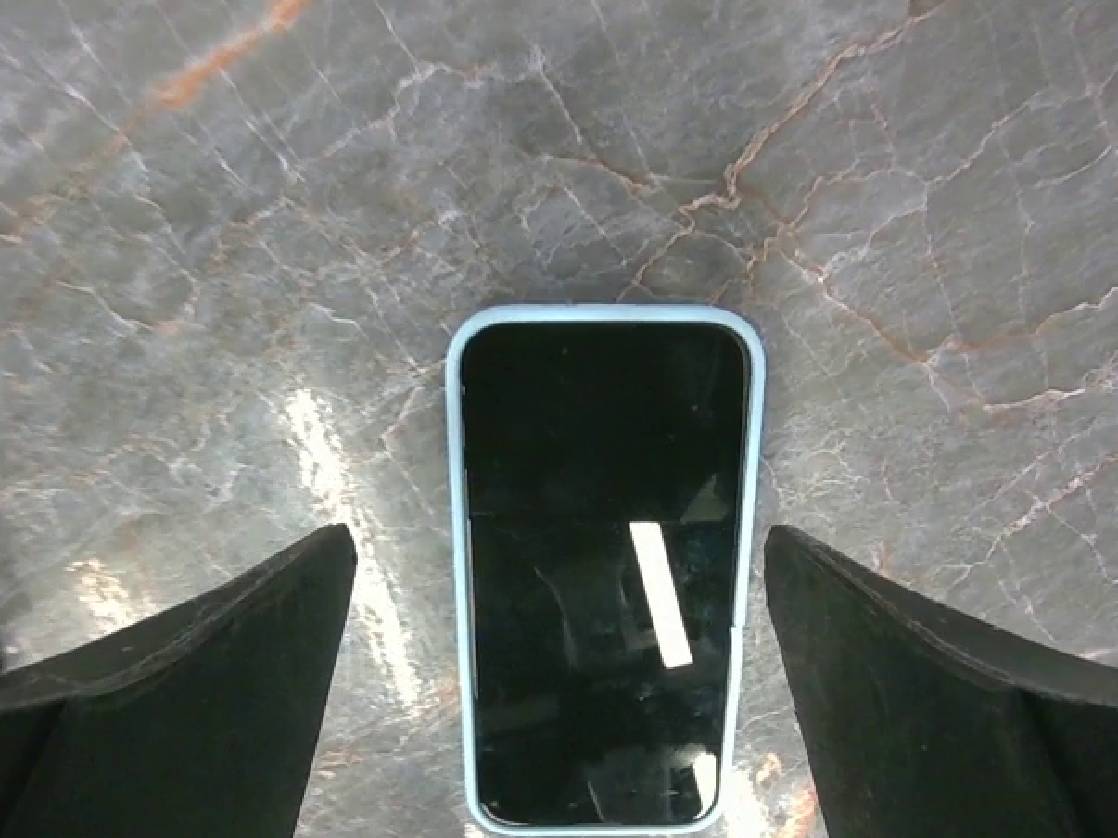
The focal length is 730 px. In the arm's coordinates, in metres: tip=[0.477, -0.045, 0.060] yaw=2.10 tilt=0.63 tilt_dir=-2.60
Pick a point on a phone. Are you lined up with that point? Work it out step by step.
Phone: pixel (607, 571)
Spot straight below the gripper: (560, 496)
Error right in the picture ≈ 0.011 m
Error up in the picture ≈ -0.020 m
Picture right, in the arm's axes = (cos(yaw), sin(yaw)) = (cos(2.10), sin(2.10)) = (-0.505, 0.863)
Picture up, in the arm's axes = (-sin(yaw), cos(yaw)) = (-0.863, -0.505)
Move = error right × picture right + error up × picture up = 0.011 × (-0.505, 0.863) + (-0.020) × (-0.863, -0.505) = (0.012, 0.020) m
Goal = tip + move = (0.477, -0.045) + (0.012, 0.020) = (0.489, -0.025) m
Length of the move = √(0.012² + 0.020²) = 0.023 m
Lined up (within 0.02 m)? 0.023 ≥ 0.02, so no
